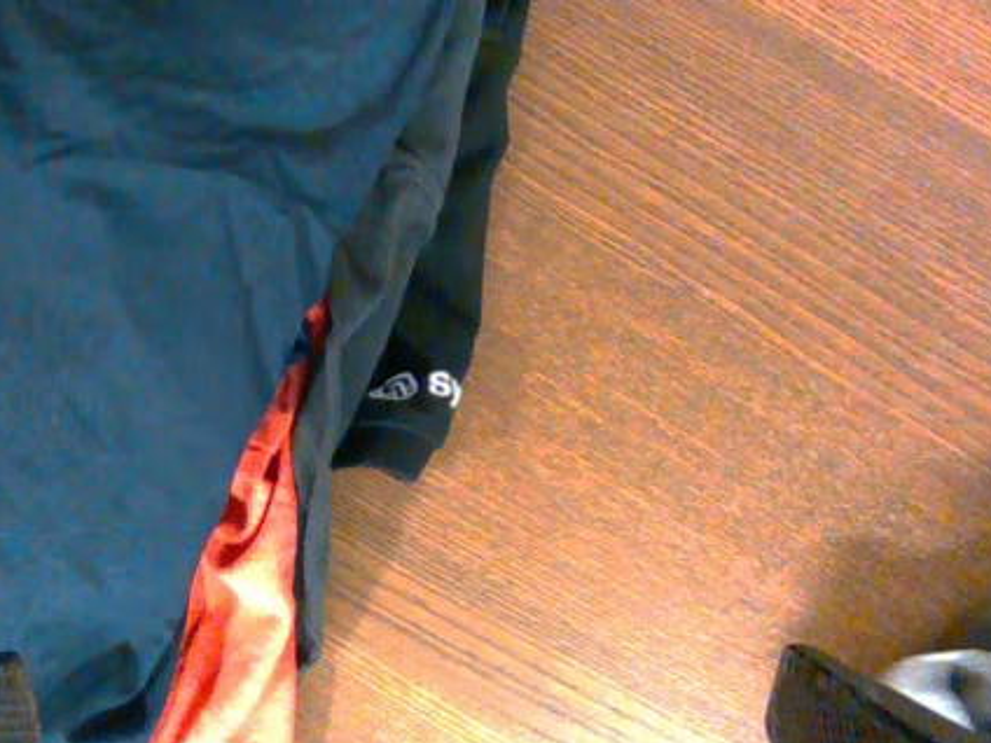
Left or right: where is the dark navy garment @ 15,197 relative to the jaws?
left

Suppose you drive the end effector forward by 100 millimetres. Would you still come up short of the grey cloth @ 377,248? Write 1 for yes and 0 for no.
1

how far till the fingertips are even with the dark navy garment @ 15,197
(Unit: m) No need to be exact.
0.16 metres

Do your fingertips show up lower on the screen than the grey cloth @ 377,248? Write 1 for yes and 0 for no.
1

